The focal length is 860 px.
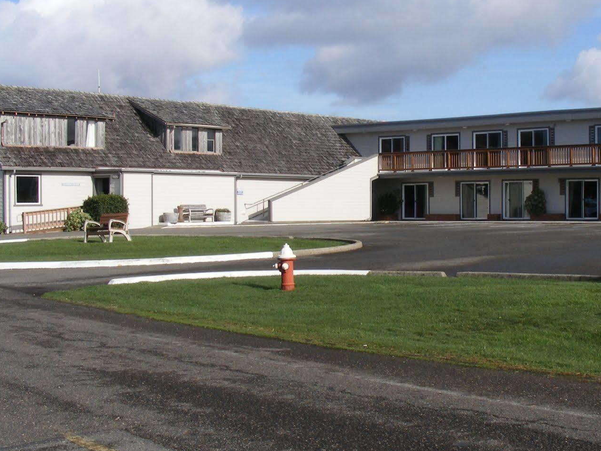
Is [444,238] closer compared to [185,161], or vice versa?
[444,238]

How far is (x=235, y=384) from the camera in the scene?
8598mm

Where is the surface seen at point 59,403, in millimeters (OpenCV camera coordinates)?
(-2146, 1590, 7956)

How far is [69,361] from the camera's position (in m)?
9.94

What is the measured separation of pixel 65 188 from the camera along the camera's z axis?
41285 millimetres

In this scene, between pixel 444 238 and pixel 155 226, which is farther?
pixel 155 226

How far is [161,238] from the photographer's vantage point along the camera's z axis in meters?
30.6

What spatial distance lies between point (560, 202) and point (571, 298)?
32.1m

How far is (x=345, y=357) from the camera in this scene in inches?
392

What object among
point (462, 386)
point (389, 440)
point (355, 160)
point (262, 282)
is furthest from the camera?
point (355, 160)

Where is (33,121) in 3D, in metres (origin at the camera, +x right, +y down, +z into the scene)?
(-12.52, -4.93, 41.53)

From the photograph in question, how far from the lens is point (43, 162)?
133 ft

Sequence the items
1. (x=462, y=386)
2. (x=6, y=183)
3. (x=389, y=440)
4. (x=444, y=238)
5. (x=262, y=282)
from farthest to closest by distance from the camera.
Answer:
(x=6, y=183)
(x=444, y=238)
(x=262, y=282)
(x=462, y=386)
(x=389, y=440)

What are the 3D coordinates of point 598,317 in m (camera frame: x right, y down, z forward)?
(4.09, 1.26, 11.59)

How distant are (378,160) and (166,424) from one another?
42264 millimetres

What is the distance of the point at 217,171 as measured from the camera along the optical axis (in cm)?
4536

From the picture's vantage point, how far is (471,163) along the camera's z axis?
45642 mm

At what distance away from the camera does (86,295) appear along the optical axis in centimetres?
1617

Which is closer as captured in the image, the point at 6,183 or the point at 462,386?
the point at 462,386

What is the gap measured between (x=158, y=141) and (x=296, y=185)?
25.9 ft

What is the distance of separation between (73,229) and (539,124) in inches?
942

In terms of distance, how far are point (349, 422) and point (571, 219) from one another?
126 ft

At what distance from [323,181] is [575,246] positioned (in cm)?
2297
